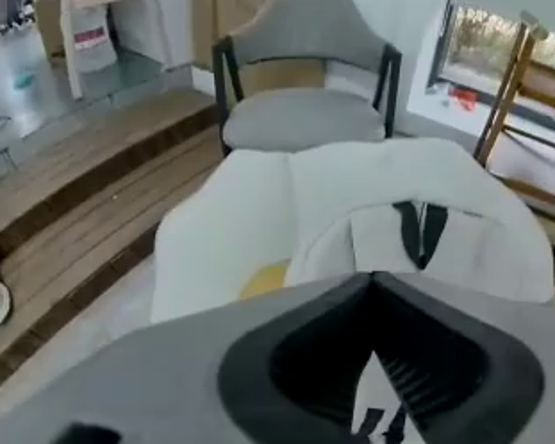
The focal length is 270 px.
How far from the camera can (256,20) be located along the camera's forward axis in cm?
72.9

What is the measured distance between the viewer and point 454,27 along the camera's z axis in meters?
0.687

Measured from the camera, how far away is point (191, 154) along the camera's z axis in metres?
1.251

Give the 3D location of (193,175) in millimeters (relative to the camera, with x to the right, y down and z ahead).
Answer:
(-355, -182, 1164)

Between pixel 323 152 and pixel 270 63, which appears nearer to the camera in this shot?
pixel 323 152

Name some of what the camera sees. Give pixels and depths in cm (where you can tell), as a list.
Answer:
- white backpack [422,229]
- white seat [216,216]
- grey chair [306,74]: 99.0 cm

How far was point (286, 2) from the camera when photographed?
0.714 meters

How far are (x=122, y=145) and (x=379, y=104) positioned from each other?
1078 millimetres

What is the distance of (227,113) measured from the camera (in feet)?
2.443

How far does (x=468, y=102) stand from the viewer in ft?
2.551

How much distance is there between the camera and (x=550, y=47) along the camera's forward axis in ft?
1.579

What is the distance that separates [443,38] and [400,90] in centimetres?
30.8

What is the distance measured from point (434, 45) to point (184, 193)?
113.6cm

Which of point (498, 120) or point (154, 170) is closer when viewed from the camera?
point (498, 120)

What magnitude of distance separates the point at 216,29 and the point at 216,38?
0.047 m

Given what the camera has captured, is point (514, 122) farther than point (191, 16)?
No

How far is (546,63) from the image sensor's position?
0.533 meters

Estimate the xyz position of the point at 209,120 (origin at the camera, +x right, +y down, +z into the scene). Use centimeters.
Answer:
(-36.8, -50.0, 136.2)
